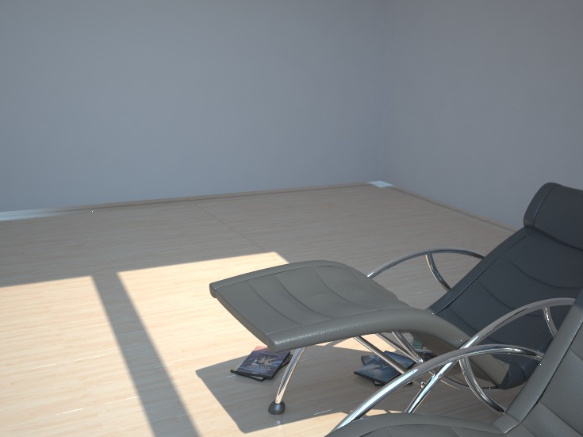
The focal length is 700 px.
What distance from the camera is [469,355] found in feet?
7.58

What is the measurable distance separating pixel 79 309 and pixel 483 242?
10.9ft

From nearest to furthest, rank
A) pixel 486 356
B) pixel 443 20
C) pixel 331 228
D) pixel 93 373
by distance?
1. pixel 486 356
2. pixel 93 373
3. pixel 331 228
4. pixel 443 20

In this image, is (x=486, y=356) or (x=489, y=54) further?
(x=489, y=54)

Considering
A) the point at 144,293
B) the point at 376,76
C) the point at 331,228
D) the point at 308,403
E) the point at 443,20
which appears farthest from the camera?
the point at 376,76

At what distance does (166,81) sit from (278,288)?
4455 mm

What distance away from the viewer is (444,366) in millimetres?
2575

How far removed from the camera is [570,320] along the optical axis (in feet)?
7.87

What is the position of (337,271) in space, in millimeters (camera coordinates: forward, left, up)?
(2956, -194, -223)

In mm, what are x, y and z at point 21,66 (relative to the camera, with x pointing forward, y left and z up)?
(6197, 2328, 1320)

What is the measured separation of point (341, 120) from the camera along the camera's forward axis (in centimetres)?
774

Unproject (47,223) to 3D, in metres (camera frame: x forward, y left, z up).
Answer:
(6.23, 2.10, -0.04)

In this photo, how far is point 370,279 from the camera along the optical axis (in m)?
3.07

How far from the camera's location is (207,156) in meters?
7.15

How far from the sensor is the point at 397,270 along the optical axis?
517 centimetres

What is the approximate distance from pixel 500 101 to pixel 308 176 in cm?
233

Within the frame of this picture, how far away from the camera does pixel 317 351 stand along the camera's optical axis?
3.82m

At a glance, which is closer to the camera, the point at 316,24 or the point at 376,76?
the point at 316,24

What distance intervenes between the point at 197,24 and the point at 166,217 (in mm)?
1898

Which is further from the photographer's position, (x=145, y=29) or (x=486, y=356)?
(x=145, y=29)

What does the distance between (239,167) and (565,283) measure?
4.62 meters

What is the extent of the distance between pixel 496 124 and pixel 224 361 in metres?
3.80

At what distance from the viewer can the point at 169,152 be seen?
6.96 metres
